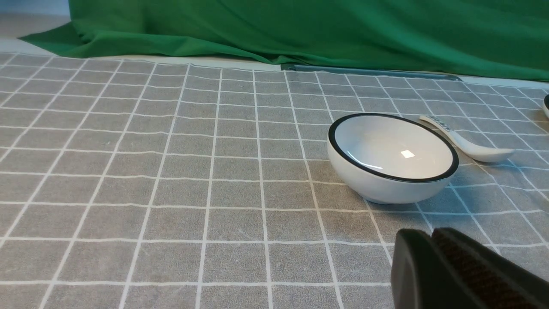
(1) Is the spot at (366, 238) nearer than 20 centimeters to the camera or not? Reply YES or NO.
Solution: NO
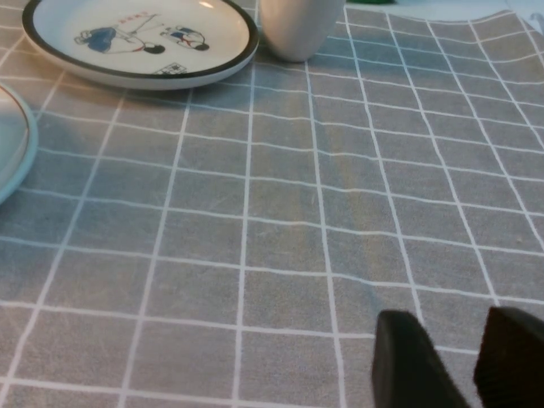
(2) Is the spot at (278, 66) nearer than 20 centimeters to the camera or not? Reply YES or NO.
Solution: NO
